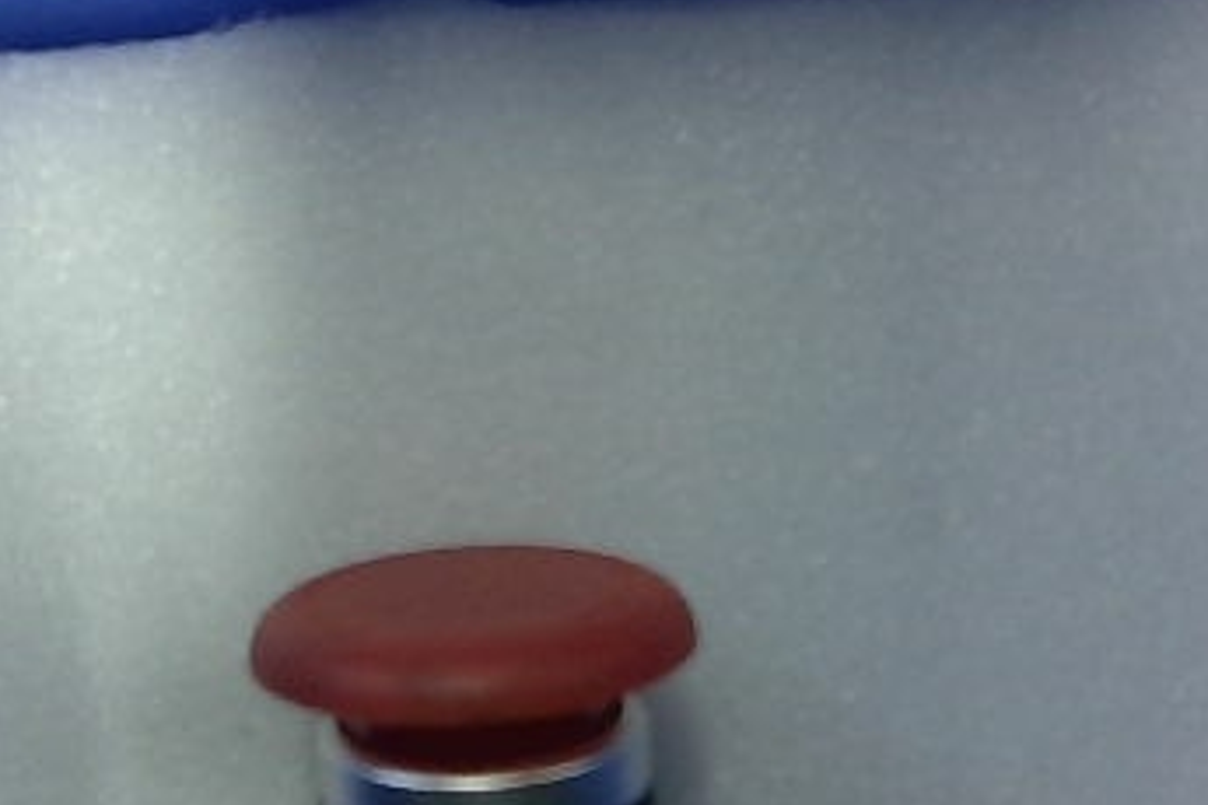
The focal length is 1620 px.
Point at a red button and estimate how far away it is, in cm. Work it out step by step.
Location: (460, 638)
Opposite edges: (253, 642), (695, 642)
Apparent span = 695 - 253 = 442 px
Physical span ≈ 3.9 cm
Distance = focal length * physical span / apparent span = 1620 * 3.9 / 442 = 14.3 cm
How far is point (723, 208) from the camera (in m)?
0.159
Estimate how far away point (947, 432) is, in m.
0.160
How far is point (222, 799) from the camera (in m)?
0.164
